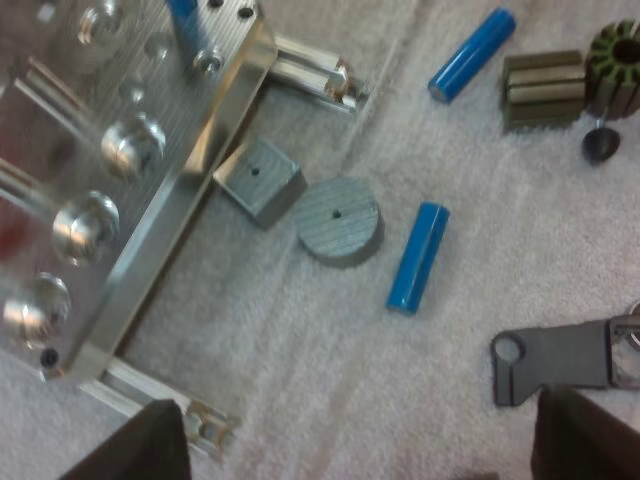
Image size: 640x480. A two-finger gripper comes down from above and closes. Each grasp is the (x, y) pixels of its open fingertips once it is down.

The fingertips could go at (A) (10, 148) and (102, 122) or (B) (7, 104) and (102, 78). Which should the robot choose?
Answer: B

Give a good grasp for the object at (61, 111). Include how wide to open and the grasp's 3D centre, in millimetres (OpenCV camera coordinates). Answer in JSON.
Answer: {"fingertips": [[27, 99], [81, 92]], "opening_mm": 35, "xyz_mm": [-163, -91, 359]}

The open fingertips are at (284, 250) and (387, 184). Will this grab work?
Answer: Yes

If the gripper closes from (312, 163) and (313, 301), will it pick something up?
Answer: No

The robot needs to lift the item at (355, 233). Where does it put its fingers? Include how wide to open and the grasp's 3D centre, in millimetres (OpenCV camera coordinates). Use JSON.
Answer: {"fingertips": [[292, 255], [393, 199]], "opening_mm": 71, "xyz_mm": [6, -14, 372]}

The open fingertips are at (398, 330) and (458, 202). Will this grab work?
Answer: Yes

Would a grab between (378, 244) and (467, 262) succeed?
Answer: No

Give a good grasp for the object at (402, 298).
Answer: [[381, 323], [453, 199]]

